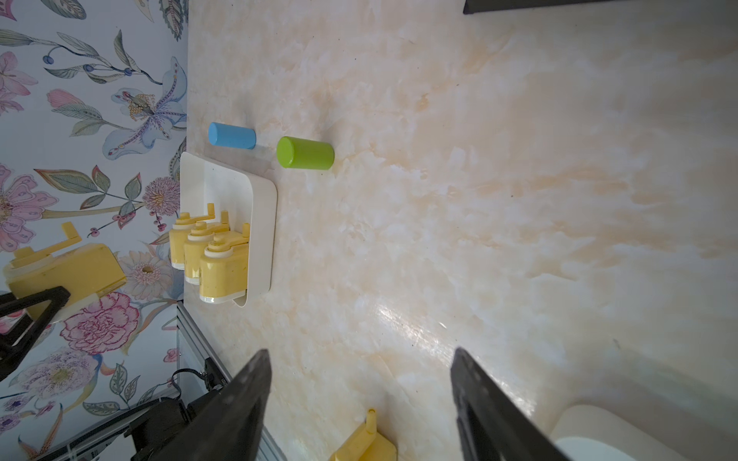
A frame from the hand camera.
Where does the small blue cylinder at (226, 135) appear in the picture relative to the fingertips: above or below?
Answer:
The small blue cylinder at (226, 135) appears above the fingertips in the picture.
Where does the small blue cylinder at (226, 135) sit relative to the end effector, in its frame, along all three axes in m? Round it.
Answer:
0.19m to the left, 0.03m up and 0.31m forward.
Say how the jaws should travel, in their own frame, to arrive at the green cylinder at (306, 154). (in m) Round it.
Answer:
Should be 0.06m to the left, 0.03m up and 0.20m forward.
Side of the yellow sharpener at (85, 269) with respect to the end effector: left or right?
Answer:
Left, as far as I can tell.
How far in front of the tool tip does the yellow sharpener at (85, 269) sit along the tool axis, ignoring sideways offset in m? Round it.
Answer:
Something like 0.19m.
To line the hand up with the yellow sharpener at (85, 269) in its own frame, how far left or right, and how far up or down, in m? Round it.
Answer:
To line the gripper up with the yellow sharpener at (85, 269) in its own frame, it should move 0.33m to the left and 0.10m down.
